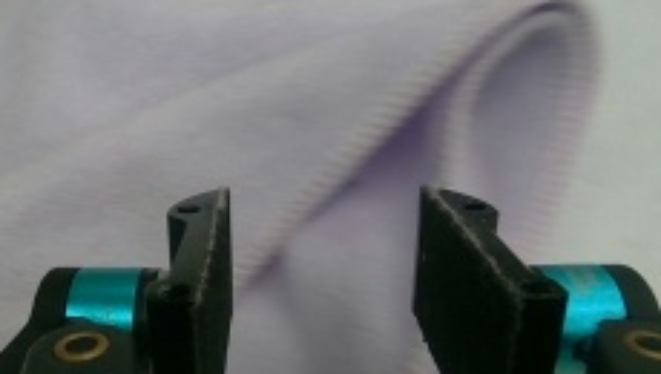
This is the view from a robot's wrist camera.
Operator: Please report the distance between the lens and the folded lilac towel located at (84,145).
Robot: I'd estimate 18.6 cm.
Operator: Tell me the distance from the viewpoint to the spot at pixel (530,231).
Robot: 19.4 cm or so.
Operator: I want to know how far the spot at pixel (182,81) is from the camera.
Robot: The camera is 20.7 cm from the spot at pixel (182,81).
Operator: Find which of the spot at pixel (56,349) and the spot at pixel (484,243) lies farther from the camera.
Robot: the spot at pixel (484,243)
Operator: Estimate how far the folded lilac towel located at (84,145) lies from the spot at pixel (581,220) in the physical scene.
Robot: Straight line: 15.3 cm.
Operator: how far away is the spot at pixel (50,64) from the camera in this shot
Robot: About 21.3 cm from the camera.
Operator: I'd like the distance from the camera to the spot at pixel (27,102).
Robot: 20.4 cm from the camera.
